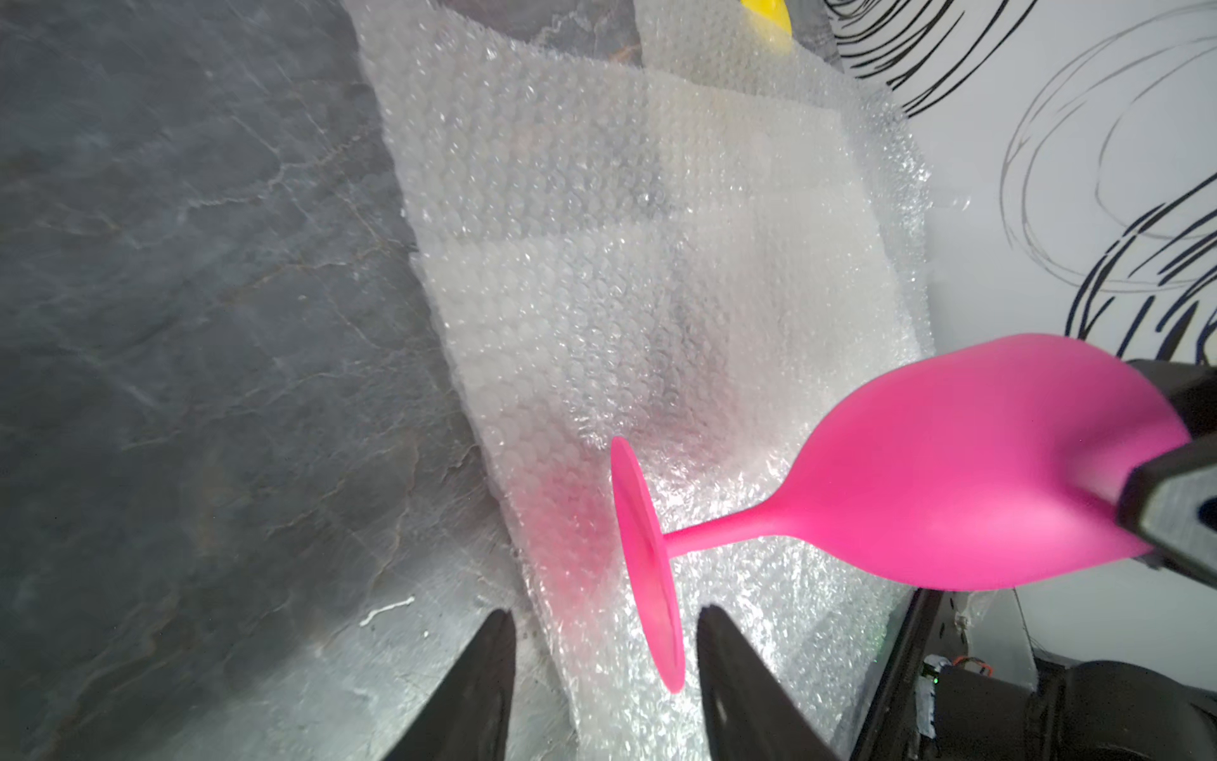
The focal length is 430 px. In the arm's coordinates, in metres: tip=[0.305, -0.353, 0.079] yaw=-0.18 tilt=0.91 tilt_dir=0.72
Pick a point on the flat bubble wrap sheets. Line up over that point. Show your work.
Flat bubble wrap sheets: at (625, 263)
Where the gripper would land: (487, 572)
Gap right in the picture ≈ 0.057 m
Gap up in the picture ≈ 0.118 m
Picture right, in the arm's axes = (cos(yaw), sin(yaw)) = (cos(-0.18), sin(-0.18)) = (0.984, -0.179)
Picture up, in the arm's axes = (-sin(yaw), cos(yaw)) = (0.179, 0.984)
Move = gap right * picture right + gap up * picture up = 0.057 * (0.984, -0.179) + 0.118 * (0.179, 0.984) = (0.077, 0.106) m
Target = tip + move = (0.305, -0.353) + (0.077, 0.106) = (0.382, -0.247) m
Distance to move = sqrt(0.077^2 + 0.106^2) = 0.131 m
Lined up already (within 0.02 m)? 0.131 >= 0.02, so no
